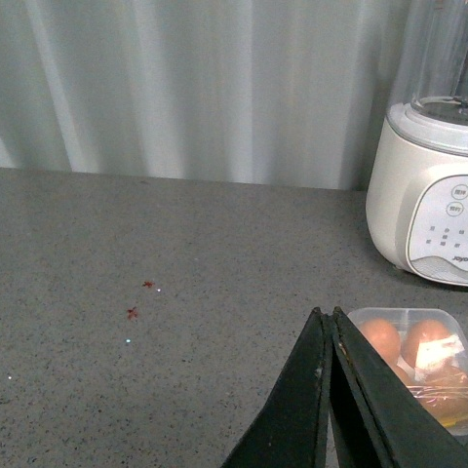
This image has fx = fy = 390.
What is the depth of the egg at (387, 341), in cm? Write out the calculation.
Real span ≈ 3.7 cm
Edges: (369, 320), (398, 354)
Span in the image = √((398 - 369)² + (354 - 320)²) = 45 px
Depth = focal length × real span / span in the image = 390 × 3.7 / 45 = 32.1 cm
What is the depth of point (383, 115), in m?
0.627
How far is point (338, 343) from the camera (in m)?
0.082
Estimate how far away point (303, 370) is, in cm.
7.4
